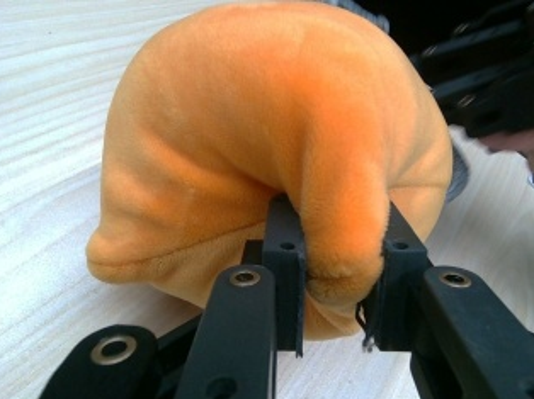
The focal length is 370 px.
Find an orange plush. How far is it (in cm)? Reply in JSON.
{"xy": [261, 128], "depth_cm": 8.3}
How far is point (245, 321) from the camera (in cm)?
6.0
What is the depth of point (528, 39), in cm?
18.4
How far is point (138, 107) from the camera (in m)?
0.090
